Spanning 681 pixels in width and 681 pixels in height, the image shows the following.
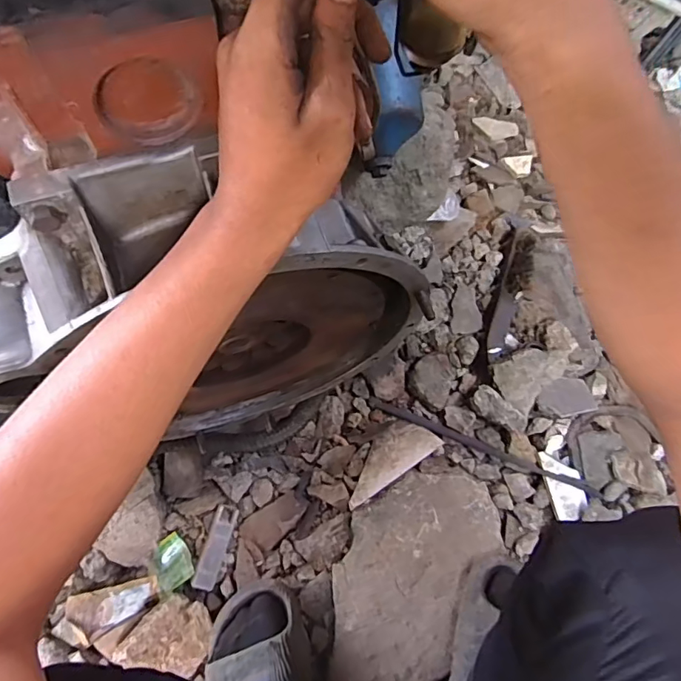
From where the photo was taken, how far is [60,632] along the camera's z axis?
22.67 inches

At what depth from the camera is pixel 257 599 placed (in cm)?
57.8

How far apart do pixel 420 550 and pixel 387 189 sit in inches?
17.70

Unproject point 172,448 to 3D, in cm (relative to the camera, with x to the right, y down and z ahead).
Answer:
(-20.6, 13.2, 61.1)

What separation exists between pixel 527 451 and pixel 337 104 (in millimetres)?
576

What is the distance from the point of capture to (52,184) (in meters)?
0.274

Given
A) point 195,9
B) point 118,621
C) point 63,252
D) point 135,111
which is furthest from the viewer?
point 118,621

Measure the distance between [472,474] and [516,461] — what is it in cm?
6.1

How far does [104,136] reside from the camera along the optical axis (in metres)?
0.269

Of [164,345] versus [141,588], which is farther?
[141,588]

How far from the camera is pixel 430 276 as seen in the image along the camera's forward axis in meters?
0.769

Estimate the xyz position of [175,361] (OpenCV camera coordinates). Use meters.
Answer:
(-0.081, 0.010, 0.246)

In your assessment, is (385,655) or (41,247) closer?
(41,247)

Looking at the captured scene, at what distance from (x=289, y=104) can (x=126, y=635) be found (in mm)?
618

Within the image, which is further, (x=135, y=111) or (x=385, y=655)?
(x=385, y=655)

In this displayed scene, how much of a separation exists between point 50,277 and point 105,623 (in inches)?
18.53

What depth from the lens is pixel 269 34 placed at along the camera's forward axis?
20.8 cm

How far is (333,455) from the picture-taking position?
2.242ft

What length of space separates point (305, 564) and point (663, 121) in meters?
0.595

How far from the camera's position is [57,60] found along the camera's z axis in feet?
0.746

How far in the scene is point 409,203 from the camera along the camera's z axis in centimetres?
61.0

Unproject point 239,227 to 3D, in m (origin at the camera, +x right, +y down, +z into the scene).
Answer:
(-0.050, -0.055, 0.246)

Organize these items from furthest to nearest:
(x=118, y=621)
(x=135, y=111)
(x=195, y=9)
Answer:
(x=118, y=621)
(x=135, y=111)
(x=195, y=9)
